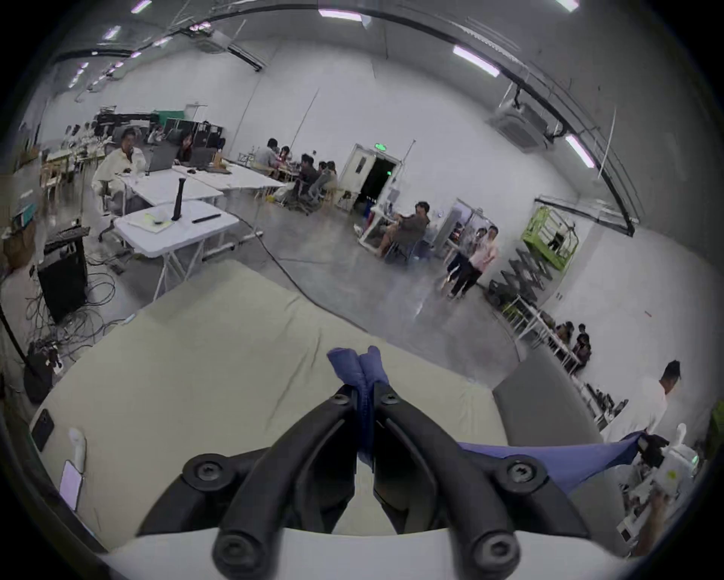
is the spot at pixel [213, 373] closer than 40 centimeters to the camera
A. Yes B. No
B
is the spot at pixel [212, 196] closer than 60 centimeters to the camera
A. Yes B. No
B
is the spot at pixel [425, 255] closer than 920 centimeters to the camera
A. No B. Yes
B
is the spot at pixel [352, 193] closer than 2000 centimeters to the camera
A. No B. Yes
B
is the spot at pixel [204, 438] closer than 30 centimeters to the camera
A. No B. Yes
A
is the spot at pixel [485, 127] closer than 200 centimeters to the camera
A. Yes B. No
B
